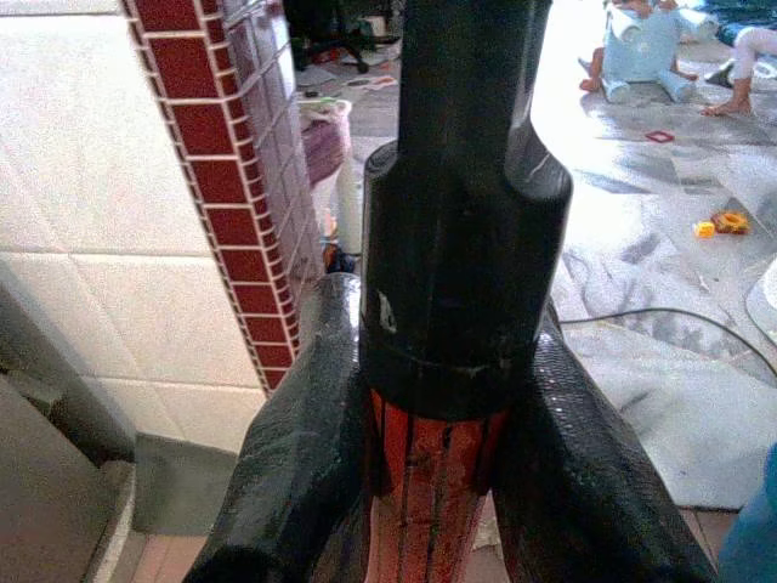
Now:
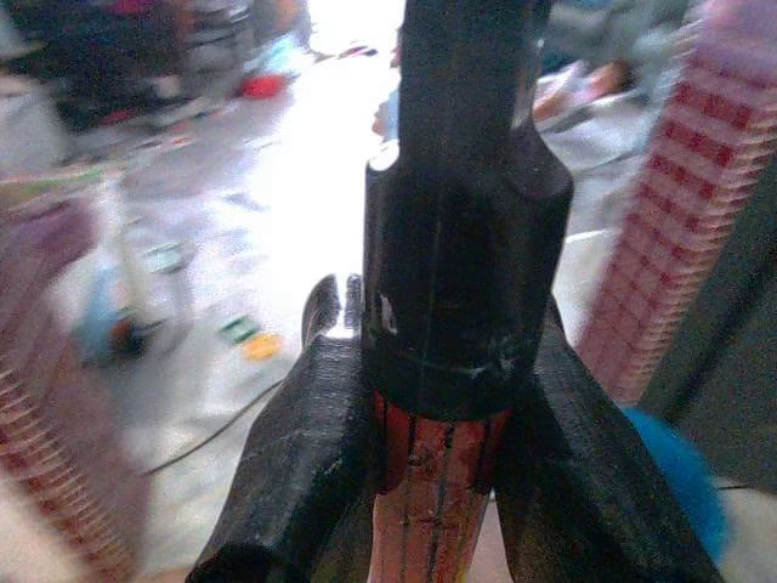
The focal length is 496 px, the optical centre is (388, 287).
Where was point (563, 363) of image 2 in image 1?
on the gripper
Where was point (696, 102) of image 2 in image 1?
out of view
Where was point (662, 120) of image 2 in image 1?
out of view
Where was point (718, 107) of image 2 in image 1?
out of view
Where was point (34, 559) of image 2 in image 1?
hidden
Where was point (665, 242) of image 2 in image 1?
out of view
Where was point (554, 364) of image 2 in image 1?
on the gripper
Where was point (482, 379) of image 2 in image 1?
on the gripper
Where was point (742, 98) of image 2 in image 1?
out of view
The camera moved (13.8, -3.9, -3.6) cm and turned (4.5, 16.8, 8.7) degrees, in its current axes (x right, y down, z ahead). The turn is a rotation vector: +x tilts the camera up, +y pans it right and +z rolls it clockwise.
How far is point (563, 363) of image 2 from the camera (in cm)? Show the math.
Same point in image 1: it moves with the camera, so can't triangulate
Estimated depth ~ 6.6 cm
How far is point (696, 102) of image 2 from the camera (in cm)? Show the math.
Same point in image 1: out of view, so can't triangulate
Estimated depth ~ 64.5 cm
